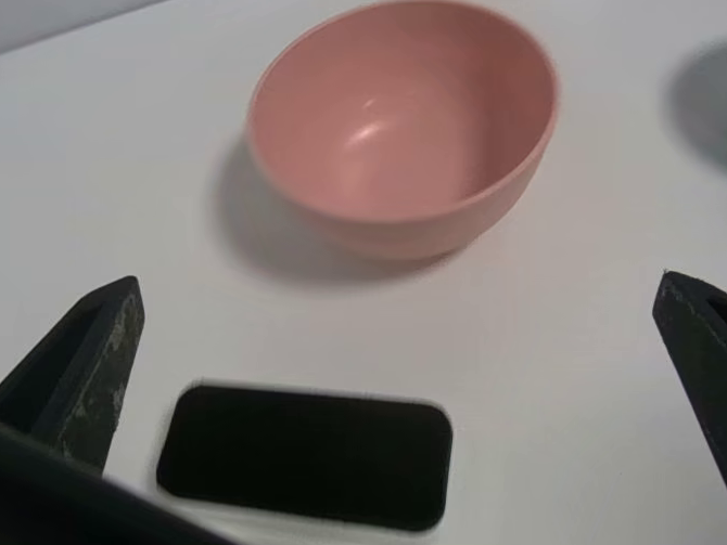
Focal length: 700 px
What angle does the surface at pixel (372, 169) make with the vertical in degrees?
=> Approx. 80 deg.
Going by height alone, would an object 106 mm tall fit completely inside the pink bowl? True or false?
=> False.
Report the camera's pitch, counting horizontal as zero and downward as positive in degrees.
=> Approx. 55 deg.
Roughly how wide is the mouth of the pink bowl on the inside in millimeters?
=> Approx. 140 mm.
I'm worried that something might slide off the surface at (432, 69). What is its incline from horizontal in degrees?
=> Approx. 67 deg.
